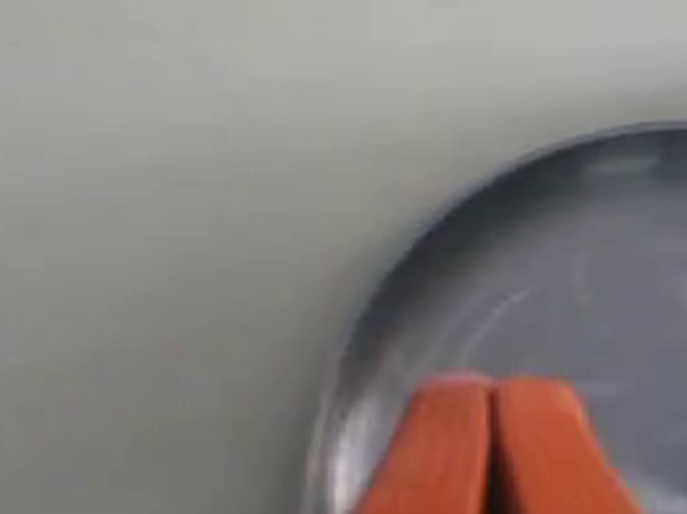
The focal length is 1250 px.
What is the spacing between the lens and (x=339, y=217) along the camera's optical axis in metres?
0.421

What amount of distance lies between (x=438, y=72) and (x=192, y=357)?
135mm

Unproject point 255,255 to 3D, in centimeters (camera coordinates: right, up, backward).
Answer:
(-2.8, 0.1, -41.4)

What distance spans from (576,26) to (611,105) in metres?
0.037

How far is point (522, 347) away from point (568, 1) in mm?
145

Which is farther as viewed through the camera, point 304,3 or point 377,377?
point 304,3

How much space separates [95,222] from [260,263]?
5.5 centimetres

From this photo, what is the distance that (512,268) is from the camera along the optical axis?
40.6 centimetres

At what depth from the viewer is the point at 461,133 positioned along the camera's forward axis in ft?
1.430

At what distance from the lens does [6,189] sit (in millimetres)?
423

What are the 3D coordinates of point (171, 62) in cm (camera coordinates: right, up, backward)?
(-6.0, 6.9, -44.7)

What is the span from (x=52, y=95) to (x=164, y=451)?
13.3 centimetres

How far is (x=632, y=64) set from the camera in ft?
1.477

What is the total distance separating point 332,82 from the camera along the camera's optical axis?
1.459ft

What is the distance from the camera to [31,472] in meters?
0.383

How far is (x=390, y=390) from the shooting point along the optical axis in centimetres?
38.5

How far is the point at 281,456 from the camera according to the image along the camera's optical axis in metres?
0.385

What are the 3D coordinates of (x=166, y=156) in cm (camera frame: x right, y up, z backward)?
(-5.9, 3.4, -43.0)

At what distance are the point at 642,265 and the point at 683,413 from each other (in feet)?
0.165

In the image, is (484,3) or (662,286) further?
(484,3)
